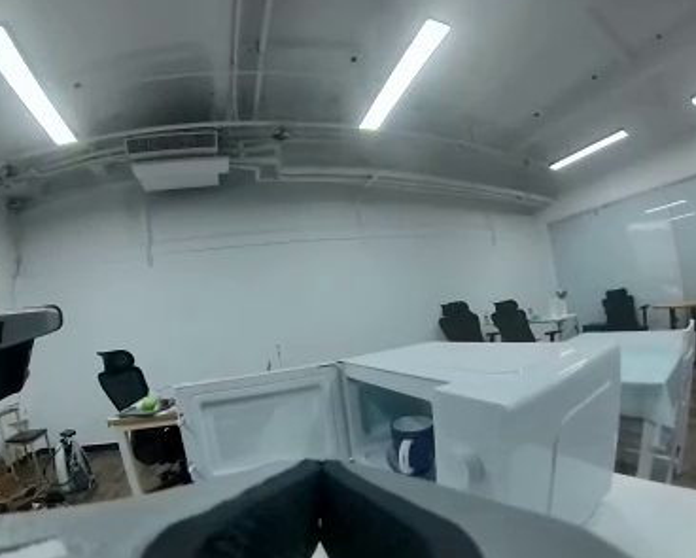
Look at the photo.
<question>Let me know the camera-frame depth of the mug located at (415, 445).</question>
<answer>0.45 m</answer>
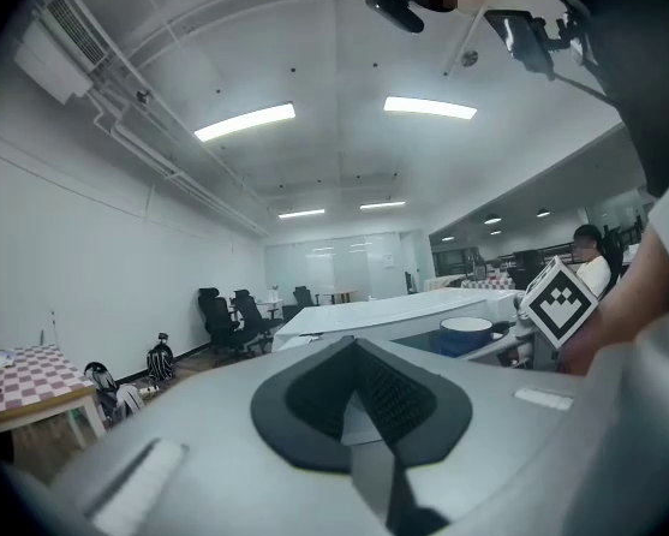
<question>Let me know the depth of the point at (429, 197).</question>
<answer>5.56 m</answer>
